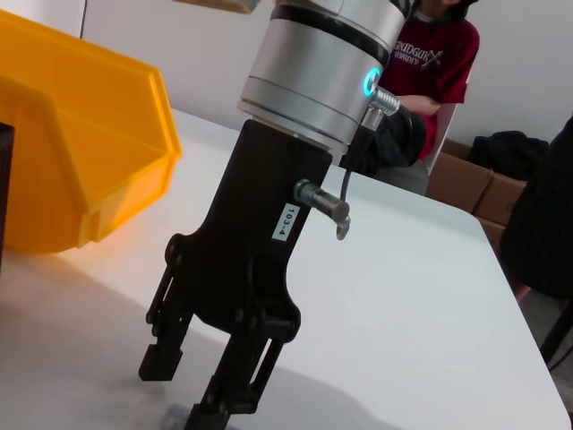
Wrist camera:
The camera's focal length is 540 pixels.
depth order the spot at pixel column 416, row 412 vs the spot at pixel column 390, row 13 - farther:
spot at pixel column 416, row 412
the spot at pixel column 200, row 348 to the spot at pixel column 277, row 190 dist (cm):
14.3
the spot at pixel column 277, row 190 depth estimate (cm):
25.0
depth reading for the spot at pixel column 536, row 33 (cm):
258.4
